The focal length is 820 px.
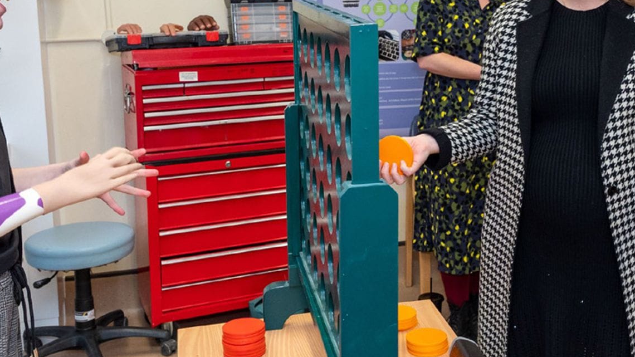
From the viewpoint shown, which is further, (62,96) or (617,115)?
(62,96)

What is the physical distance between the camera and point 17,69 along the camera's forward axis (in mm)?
3363

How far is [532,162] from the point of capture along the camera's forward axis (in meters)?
1.75

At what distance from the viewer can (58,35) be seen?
3.83 metres

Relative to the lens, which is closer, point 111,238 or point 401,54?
point 111,238

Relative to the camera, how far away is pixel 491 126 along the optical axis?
182cm

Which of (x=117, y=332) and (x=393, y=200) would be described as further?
(x=117, y=332)

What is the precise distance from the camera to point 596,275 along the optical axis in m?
1.72

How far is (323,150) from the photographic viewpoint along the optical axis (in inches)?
52.0

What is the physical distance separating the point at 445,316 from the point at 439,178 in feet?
2.49

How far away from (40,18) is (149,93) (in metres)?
0.85

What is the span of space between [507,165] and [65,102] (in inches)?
106

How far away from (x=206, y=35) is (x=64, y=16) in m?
0.90

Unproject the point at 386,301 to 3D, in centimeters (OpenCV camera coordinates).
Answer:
(9, 16, 107)

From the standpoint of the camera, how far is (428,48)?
307 cm

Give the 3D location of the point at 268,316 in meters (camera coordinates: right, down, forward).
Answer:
(-0.10, 0.28, 1.68)

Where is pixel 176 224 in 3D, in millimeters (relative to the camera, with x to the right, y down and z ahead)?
(-580, 190, 3388)

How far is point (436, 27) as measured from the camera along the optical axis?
3.07 metres

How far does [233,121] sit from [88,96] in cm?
92

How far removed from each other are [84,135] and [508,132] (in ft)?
8.74

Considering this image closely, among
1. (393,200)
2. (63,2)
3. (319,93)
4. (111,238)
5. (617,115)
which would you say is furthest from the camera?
(63,2)

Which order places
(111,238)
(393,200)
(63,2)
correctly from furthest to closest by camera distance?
(63,2), (111,238), (393,200)

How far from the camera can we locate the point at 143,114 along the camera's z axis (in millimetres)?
3259
